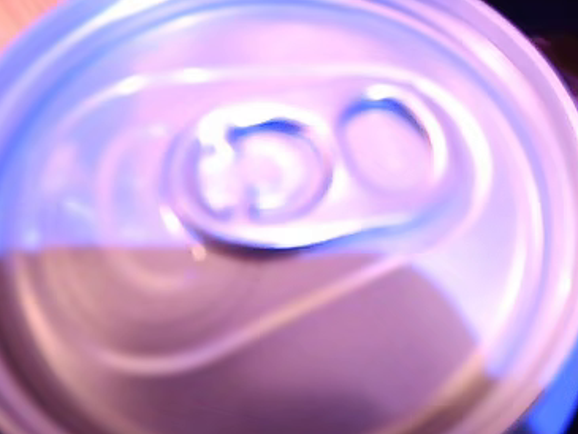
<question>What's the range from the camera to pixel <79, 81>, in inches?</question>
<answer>Pixel <79, 81> sits 3.4 inches from the camera.</answer>
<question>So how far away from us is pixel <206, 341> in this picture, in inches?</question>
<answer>Measured from the camera, pixel <206, 341> is 2.8 inches away.</answer>
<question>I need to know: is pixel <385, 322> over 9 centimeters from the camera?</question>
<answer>No.</answer>
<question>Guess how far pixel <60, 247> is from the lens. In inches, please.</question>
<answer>Pixel <60, 247> sits 3.0 inches from the camera.</answer>
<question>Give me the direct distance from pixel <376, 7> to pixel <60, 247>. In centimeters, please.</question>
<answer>The distance separating pixel <376, 7> and pixel <60, 247> is roughly 4.8 centimeters.</answer>
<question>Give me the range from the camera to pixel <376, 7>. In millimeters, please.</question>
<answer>Along the camera's viewing axis, pixel <376, 7> is 89 millimeters out.</answer>
